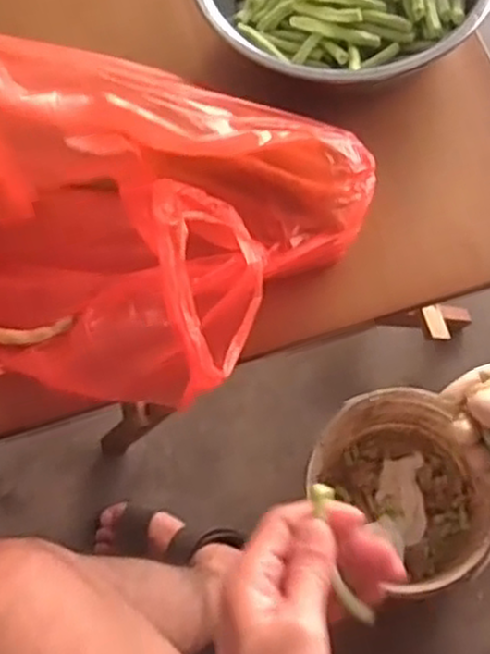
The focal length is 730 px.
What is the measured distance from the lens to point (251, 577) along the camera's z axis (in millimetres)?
407

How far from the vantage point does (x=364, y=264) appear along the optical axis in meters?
0.534

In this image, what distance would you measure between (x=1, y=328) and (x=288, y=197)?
22.4 centimetres

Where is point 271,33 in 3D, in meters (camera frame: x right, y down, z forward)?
(0.022, -0.249, 0.597)

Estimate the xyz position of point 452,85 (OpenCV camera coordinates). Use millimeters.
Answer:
(169, -197, 568)

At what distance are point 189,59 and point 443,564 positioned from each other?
0.646 metres

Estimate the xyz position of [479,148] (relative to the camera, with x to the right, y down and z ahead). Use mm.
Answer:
(184, -140, 550)

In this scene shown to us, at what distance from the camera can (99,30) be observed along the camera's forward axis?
641 millimetres

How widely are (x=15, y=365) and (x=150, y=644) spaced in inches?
7.89

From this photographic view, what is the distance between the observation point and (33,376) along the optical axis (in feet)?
1.706

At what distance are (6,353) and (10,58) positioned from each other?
8.17 inches

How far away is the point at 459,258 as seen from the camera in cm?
53.2

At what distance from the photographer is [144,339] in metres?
0.482

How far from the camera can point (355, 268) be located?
534mm

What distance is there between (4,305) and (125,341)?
0.418ft

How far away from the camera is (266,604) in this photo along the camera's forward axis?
40.2 centimetres

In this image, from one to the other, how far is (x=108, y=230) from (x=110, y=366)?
0.363ft

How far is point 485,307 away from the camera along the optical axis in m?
1.006
